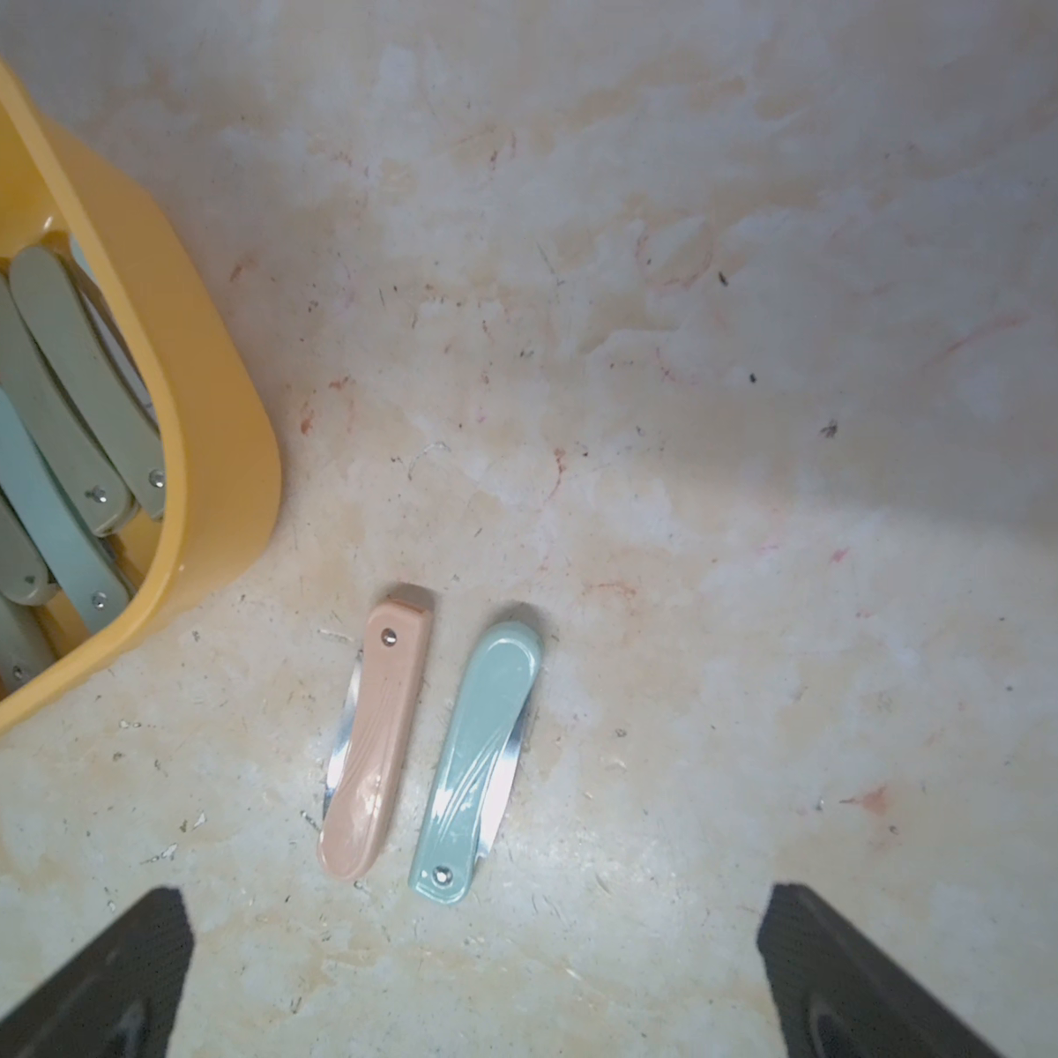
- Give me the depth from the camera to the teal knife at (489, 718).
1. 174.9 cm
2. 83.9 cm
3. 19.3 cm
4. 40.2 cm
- 3
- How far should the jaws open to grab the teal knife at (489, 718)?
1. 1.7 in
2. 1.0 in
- 2
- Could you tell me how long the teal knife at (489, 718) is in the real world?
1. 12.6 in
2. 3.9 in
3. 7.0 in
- 2
